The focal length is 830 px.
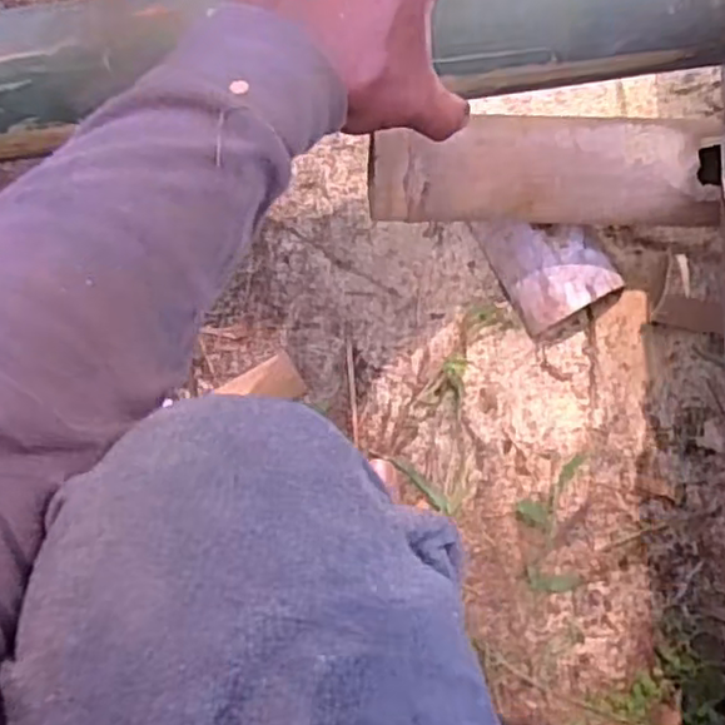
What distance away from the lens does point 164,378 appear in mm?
303

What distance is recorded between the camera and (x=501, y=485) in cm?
60.6

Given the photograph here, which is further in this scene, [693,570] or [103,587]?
[693,570]

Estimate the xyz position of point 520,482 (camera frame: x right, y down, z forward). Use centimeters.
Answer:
(11.5, 8.7, 60.5)

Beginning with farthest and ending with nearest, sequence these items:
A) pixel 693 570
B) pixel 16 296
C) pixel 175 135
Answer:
pixel 693 570
pixel 175 135
pixel 16 296

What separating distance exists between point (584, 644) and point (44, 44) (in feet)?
1.651

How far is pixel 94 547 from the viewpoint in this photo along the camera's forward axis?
0.217 meters

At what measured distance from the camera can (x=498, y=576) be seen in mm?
596

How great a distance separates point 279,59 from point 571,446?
37.5 centimetres

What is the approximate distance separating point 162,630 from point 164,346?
0.408 ft

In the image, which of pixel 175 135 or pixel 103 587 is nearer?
pixel 103 587

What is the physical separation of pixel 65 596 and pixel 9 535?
4.1 cm

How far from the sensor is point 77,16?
0.407 meters

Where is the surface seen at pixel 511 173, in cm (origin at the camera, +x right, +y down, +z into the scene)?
(9.4, -11.9, 51.0)

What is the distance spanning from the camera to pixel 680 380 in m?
0.599

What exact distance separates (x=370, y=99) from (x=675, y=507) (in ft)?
1.264

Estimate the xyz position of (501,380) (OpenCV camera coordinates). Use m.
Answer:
(0.103, 0.012, 0.611)

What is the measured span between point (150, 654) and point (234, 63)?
0.731 feet

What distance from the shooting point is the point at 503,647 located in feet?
1.941

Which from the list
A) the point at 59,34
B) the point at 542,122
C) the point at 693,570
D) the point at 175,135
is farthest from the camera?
the point at 693,570

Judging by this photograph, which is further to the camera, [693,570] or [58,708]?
[693,570]

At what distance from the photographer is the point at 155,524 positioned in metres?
0.213

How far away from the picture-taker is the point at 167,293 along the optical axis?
0.974ft
